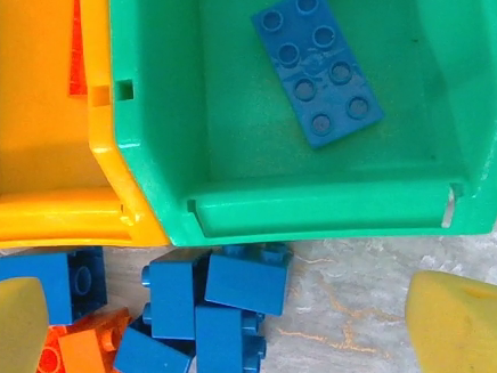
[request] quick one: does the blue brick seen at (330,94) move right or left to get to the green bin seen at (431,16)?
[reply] Right
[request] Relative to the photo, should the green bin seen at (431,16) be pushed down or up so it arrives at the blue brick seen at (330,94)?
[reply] Down
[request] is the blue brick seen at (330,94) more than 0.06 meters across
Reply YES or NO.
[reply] NO
